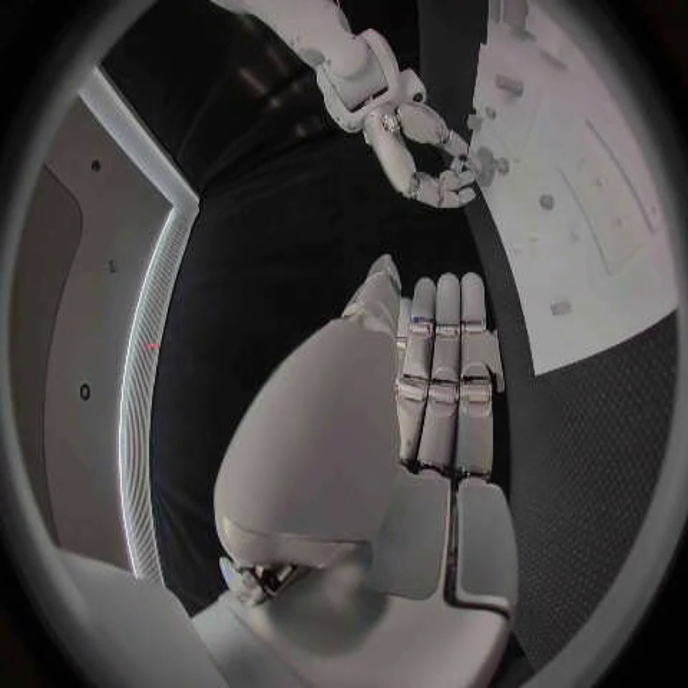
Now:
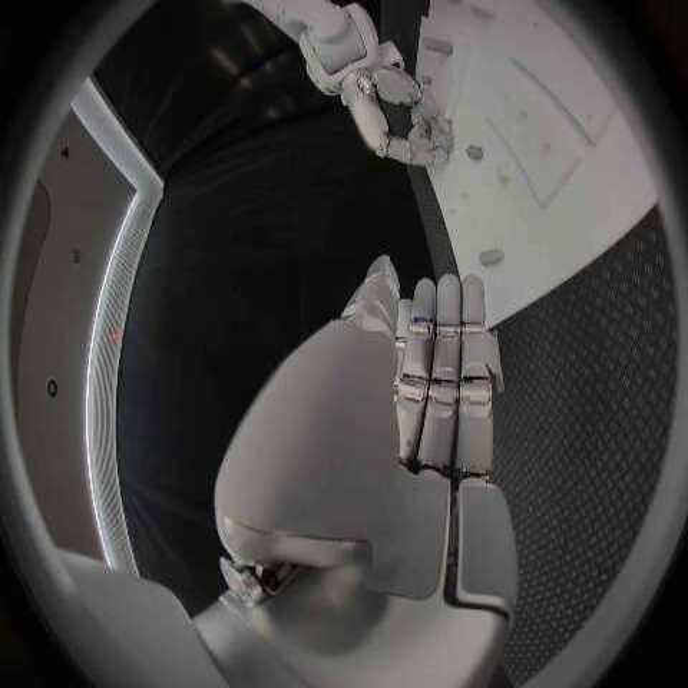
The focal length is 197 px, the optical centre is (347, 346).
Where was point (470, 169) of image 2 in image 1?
[540, 216]
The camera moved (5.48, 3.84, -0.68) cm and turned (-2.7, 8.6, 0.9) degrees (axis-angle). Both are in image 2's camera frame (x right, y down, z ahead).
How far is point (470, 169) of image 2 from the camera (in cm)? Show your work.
Same point in image 1: (540, 216)
Lens distortion: too large to triangulate
Depth by eye ~ 18.7 cm
